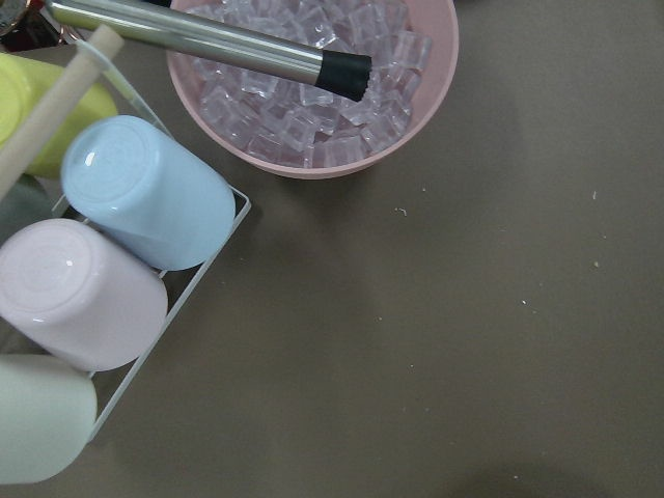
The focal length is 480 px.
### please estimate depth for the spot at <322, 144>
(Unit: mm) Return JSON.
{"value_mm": 364}

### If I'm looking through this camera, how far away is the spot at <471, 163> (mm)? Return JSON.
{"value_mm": 415}

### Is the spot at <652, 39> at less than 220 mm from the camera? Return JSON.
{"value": false}

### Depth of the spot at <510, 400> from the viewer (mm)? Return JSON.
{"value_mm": 385}

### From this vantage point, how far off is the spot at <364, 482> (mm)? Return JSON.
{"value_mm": 373}

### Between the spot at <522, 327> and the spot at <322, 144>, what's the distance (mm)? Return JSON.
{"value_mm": 219}

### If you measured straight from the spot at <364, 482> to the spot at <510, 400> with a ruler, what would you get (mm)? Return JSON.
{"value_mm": 132}

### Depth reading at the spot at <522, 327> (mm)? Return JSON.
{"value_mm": 395}

